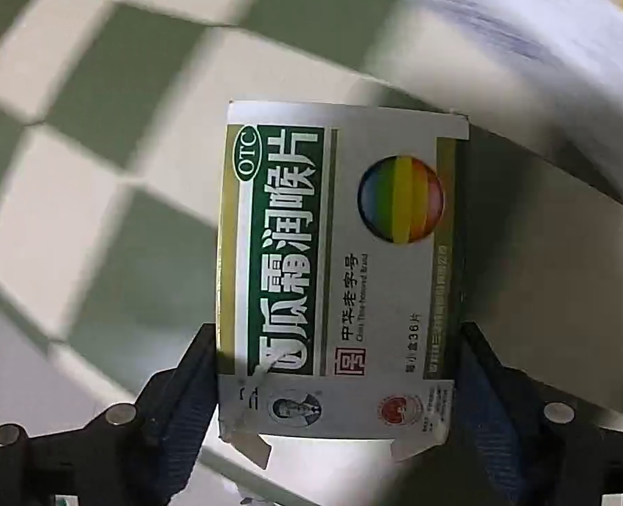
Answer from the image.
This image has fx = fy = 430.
* **distance camera to the spot at pixel x=171, y=219:** 203 mm.
* **further back: the spot at pixel x=547, y=429 or the spot at pixel x=604, y=378:** The spot at pixel x=604, y=378.
* **depth at the spot at pixel x=78, y=46:** 224 mm.
* **3D dist the spot at pixel x=171, y=219 to the spot at pixel x=547, y=429:** 185 mm.
* **the spot at pixel x=229, y=27 depth from viewpoint:** 210 mm.
* **the spot at pixel x=604, y=378 ↔ the spot at pixel x=78, y=46 distance:** 364 mm.
